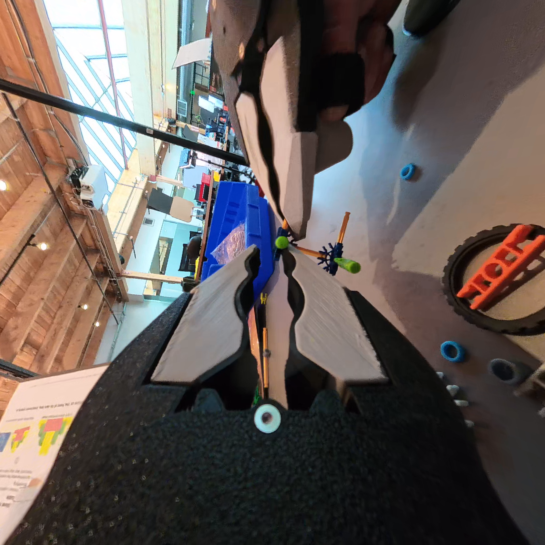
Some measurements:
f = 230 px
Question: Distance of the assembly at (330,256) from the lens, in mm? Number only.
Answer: 152

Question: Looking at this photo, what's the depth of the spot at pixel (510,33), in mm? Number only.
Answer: 110

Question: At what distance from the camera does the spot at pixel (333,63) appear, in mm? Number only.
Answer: 117

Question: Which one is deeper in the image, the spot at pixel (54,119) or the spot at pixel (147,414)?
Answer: spot at pixel (54,119)

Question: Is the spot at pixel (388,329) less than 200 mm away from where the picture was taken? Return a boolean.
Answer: true

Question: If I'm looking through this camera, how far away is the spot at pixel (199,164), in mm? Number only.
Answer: 2948

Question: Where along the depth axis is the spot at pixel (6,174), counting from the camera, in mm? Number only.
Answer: 3058

